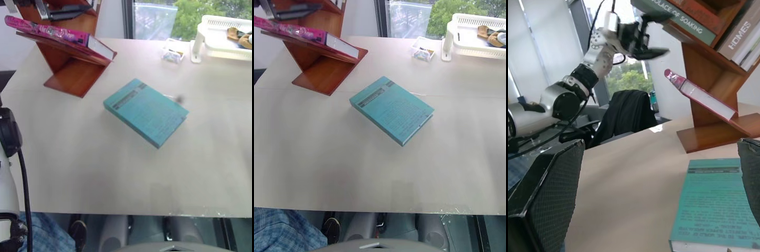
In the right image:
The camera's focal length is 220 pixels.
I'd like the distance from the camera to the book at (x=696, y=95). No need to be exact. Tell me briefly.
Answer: The book at (x=696, y=95) has a depth from the camera of 50 cm.
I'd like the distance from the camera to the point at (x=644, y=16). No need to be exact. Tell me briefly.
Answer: The point at (x=644, y=16) has a depth from the camera of 52 cm.
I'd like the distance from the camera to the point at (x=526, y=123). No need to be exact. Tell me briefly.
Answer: The point at (x=526, y=123) has a depth from the camera of 43 cm.
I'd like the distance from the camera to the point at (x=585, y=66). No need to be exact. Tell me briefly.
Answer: The point at (x=585, y=66) has a depth from the camera of 51 cm.
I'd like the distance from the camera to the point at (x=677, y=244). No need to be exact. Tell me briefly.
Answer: The point at (x=677, y=244) has a depth from the camera of 31 cm.
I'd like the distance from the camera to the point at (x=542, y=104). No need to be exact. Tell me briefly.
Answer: The point at (x=542, y=104) has a depth from the camera of 46 cm.
